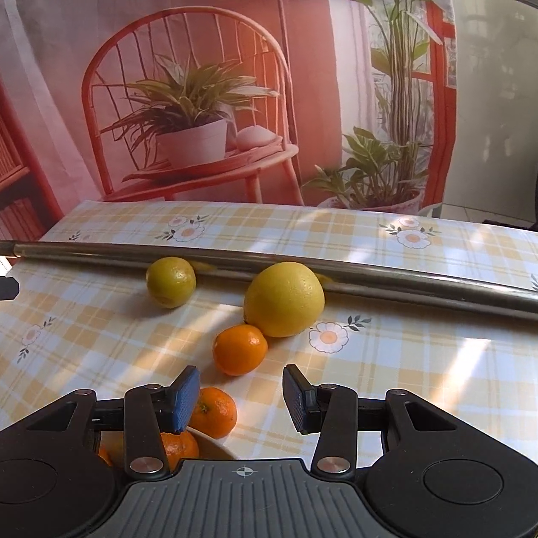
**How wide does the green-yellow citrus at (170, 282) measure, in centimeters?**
Approximately 4.4 cm.

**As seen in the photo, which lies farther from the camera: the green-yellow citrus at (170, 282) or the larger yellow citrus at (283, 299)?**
The green-yellow citrus is further away.

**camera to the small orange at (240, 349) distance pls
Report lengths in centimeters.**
21.5 cm.

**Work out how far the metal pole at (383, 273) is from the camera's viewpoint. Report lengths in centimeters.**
Roughly 23.8 cm.

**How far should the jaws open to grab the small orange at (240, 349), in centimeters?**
roughly 3.9 cm

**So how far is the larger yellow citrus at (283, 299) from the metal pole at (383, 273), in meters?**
About 0.090 m.

